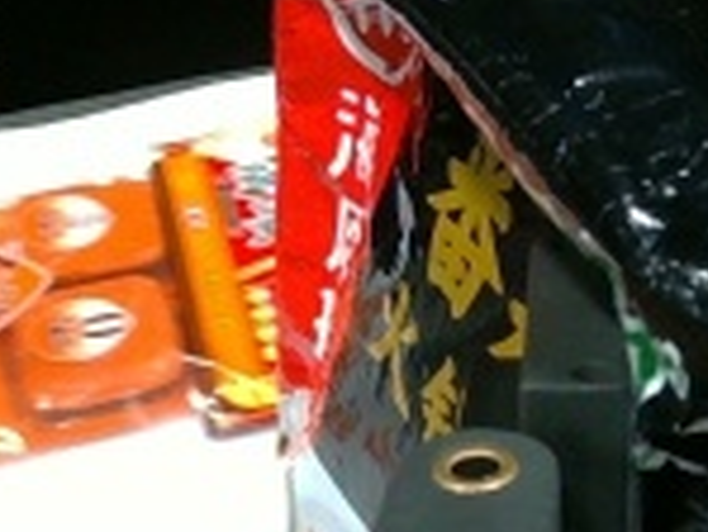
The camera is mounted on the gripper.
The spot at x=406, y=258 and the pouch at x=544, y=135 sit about 61 mm from each other.
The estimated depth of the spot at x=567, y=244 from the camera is 93 mm.
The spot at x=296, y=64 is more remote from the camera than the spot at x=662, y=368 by 93 mm.
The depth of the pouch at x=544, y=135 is 87 mm.
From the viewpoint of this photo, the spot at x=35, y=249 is 500 mm away.
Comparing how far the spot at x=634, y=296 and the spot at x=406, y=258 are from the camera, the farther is the spot at x=406, y=258.
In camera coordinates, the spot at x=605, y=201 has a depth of 81 mm.
